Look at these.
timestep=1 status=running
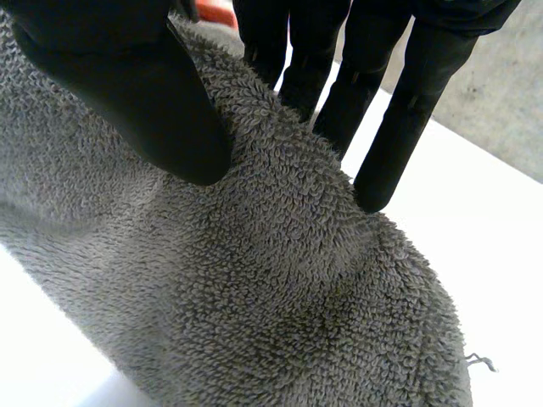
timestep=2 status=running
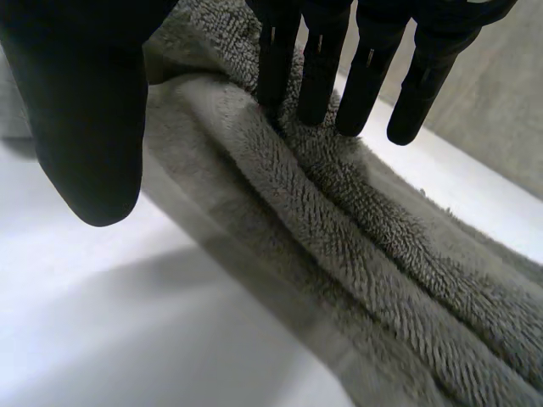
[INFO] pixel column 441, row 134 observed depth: 61.3 centimeters
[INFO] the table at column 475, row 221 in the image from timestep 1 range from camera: 35.7 centimeters
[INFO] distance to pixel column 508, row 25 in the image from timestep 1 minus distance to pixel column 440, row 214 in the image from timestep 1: 19.7 centimeters
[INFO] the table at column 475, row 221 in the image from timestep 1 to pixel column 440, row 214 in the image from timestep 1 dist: 5.1 centimeters
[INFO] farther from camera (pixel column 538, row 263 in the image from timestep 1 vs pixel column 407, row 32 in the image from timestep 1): Pixel column 407, row 32 in the image from timestep 1
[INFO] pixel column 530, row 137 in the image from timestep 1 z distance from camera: 56.5 centimeters
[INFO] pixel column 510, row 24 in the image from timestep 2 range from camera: 51.7 centimeters
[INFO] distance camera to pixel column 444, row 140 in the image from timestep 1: 55.6 centimeters
